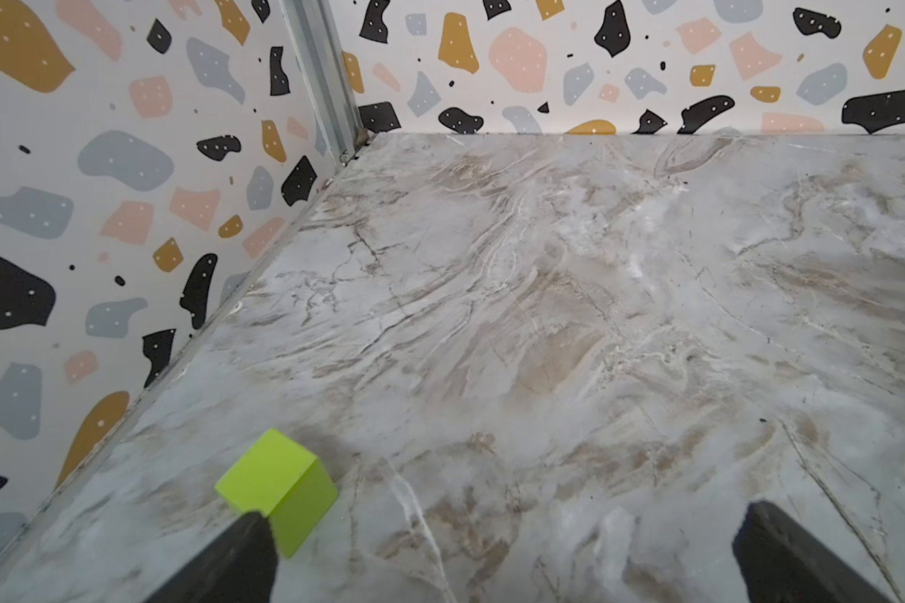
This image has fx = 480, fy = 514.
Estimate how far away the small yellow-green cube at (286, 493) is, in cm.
19.4
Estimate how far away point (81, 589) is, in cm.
19.5
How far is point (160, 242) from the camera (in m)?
0.34
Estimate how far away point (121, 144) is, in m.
0.32
